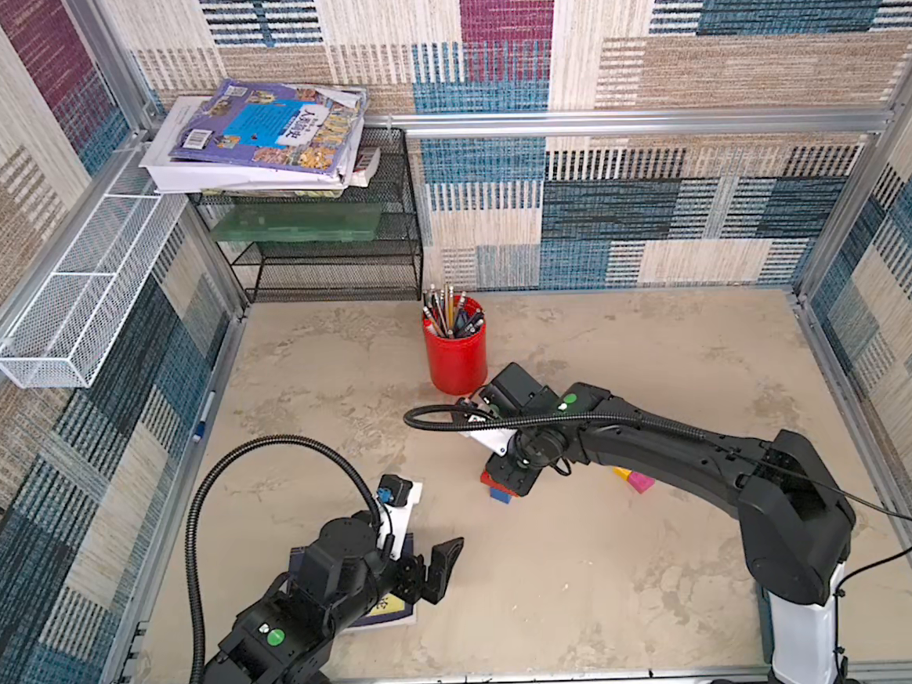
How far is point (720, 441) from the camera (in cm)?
55.1
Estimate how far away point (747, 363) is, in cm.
111.7
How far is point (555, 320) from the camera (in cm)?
119.6
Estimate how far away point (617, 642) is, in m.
0.814
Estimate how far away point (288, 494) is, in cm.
96.0
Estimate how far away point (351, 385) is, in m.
1.093
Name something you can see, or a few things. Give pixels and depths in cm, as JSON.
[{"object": "pencils in cup", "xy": [447, 313], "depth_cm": 102.5}, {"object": "dark blue notebook", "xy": [392, 606], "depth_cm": 82.9}]
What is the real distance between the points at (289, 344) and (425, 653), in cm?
63.5
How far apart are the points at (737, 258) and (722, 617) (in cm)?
70.5
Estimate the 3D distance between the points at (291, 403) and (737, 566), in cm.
78.8
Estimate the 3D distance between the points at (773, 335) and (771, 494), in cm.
75.4
